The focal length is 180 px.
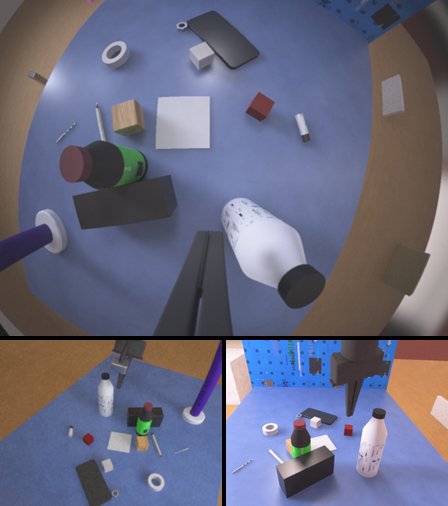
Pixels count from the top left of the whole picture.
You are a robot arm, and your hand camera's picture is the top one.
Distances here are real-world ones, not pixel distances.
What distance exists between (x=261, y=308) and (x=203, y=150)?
1.127ft

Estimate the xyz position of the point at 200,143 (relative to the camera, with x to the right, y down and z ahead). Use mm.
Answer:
(-35, -38, 263)

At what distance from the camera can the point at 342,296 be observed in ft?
3.652

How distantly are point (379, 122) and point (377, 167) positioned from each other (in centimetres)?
43.6

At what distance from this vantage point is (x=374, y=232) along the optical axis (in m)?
1.143

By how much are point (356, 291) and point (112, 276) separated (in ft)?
7.039

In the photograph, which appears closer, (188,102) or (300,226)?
(188,102)

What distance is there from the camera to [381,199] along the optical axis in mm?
1150

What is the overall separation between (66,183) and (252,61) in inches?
16.24

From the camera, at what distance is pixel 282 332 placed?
29.1 centimetres

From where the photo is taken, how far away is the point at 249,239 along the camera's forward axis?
136 mm

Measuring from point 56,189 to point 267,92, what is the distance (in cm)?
43.8

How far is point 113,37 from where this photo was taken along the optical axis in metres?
0.238

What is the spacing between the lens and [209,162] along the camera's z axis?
267 millimetres

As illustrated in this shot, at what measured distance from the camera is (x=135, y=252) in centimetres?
25.1

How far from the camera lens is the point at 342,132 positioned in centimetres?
30.2

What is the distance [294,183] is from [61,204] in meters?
0.438

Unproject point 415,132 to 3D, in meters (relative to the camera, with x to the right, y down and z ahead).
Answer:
(2.512, -0.439, 1.284)

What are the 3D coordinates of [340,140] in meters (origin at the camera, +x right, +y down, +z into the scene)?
(0.239, -0.056, 0.301)
